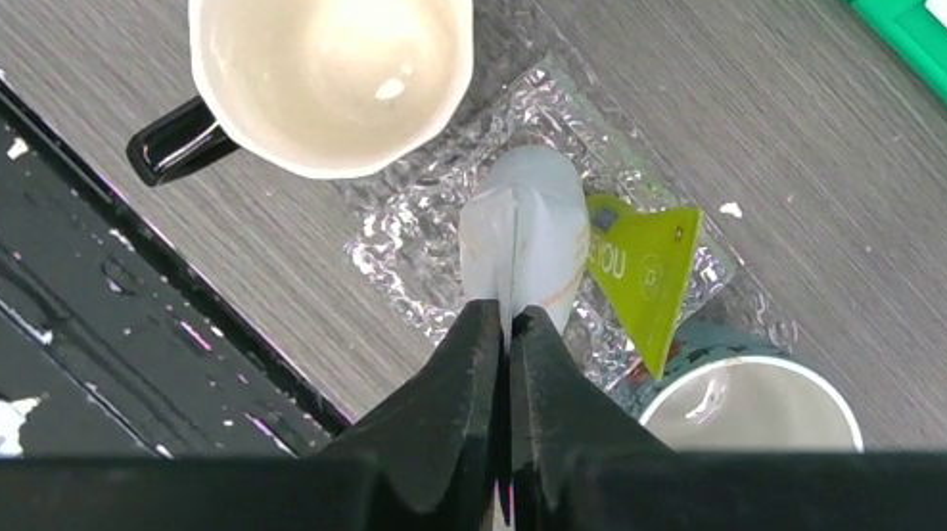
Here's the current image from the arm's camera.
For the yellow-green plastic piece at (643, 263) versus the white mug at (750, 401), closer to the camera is the yellow-green plastic piece.
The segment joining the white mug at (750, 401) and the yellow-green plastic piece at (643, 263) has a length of 15.6 cm.
